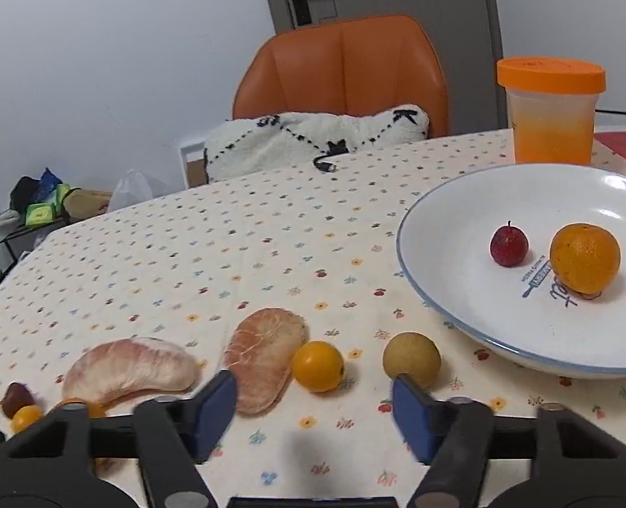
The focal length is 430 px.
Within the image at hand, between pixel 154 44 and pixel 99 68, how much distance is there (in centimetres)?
25.6

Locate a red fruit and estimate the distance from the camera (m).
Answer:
(508, 244), 0.234 m

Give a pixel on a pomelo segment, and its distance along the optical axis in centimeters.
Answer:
(266, 357), 20.8 centimeters

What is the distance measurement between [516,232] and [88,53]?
5.752ft

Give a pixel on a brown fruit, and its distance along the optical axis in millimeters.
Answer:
[410,356], 182 millimeters

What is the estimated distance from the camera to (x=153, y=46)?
1435mm

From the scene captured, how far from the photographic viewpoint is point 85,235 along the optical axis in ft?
1.511

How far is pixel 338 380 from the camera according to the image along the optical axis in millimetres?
194

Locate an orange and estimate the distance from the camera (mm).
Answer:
(584,257), 189 mm

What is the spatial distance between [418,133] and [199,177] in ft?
3.576

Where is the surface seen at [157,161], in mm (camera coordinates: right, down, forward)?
(-643, -388, 1669)

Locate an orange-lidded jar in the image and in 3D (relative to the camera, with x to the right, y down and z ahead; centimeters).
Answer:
(551, 108), at (19.3, -12.1, 29.5)

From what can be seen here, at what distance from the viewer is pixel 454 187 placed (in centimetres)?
27.6

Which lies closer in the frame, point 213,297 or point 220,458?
point 220,458

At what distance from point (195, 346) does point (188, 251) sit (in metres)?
0.129

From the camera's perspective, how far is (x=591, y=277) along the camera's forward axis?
18.9 cm

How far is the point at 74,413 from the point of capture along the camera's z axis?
7.8 cm

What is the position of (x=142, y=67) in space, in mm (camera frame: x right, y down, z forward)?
(-662, -740, 1474)

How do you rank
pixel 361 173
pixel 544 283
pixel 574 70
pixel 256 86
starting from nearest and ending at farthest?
1. pixel 544 283
2. pixel 574 70
3. pixel 361 173
4. pixel 256 86

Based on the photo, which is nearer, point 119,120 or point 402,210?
point 402,210

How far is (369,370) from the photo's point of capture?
0.670 feet

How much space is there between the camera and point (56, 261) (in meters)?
0.417
